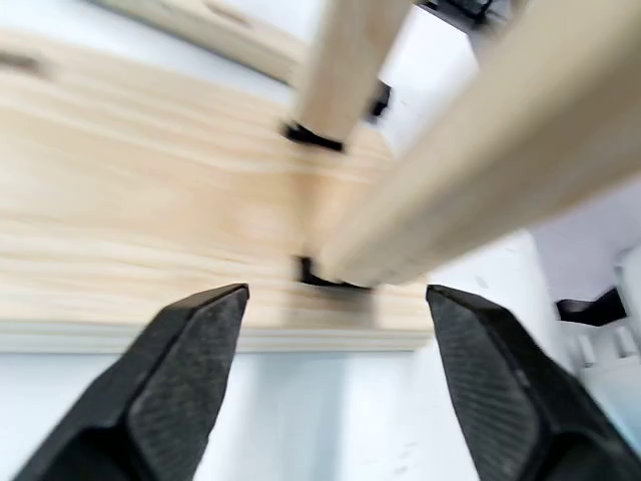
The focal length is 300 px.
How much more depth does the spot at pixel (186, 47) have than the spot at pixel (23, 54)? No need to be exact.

0.09m

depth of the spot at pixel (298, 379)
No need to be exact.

0.13m

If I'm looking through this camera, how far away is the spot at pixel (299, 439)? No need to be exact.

0.12m

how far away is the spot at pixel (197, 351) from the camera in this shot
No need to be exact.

0.07m

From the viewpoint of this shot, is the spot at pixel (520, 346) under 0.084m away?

yes

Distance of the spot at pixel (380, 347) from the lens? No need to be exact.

0.15m

